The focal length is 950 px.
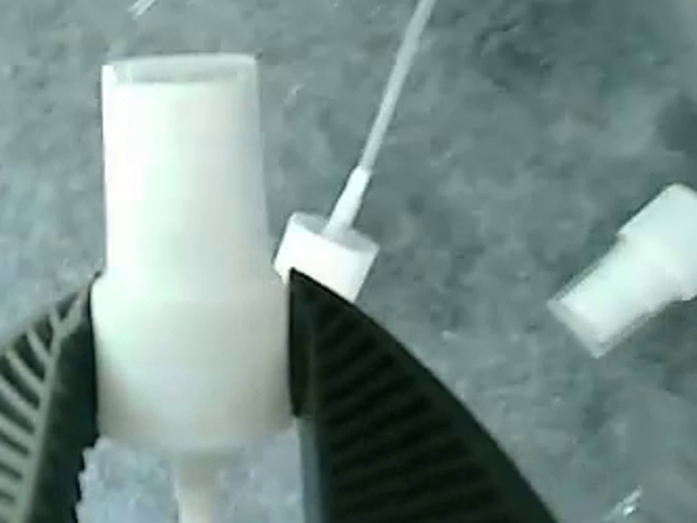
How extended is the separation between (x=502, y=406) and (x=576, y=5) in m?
0.101

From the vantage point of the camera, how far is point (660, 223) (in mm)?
228

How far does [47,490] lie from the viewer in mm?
94

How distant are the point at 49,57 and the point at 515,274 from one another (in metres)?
0.134

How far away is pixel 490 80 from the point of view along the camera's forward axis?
237 mm

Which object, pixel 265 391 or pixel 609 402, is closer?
pixel 265 391

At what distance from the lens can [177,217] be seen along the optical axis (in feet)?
0.376

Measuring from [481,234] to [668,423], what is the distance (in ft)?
0.211

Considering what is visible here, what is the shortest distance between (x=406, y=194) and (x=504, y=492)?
153 millimetres

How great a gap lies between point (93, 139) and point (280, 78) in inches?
2.10

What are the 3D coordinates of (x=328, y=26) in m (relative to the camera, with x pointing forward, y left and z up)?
(0.238, 0.005, 0.059)

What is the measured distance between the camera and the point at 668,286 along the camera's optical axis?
229 mm

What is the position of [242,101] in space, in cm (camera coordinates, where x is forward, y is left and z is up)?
(11.5, 1.3, 2.0)

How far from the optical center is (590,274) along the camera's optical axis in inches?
9.18

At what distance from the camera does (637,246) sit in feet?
0.752

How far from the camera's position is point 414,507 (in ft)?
0.308

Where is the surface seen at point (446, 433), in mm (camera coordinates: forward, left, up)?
(103, -10, -18)

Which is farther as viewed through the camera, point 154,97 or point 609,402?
point 609,402

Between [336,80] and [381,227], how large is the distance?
39mm

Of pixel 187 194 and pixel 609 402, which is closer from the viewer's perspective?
pixel 187 194

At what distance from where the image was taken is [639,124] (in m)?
0.236
